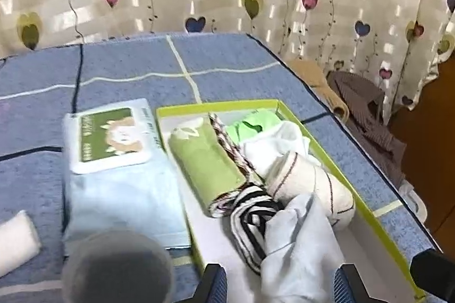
Quick check: width of the green cloth @ (213, 175)? Tell me briefly.
Answer: A grasp on the green cloth @ (213, 175) requires a jaw opening of about 4.2 centimeters.
What distance separates the green cloth @ (213, 175) from the white cloth @ (301, 261)? Tell me briefly.
Answer: Straight-line distance, the green cloth @ (213, 175) to the white cloth @ (301, 261): 11.5 centimeters.
From the camera, how far is the white cloth @ (301, 261)? Tell me briefly.
Answer: Along the camera's viewing axis, the white cloth @ (301, 261) is 21.1 centimeters out.
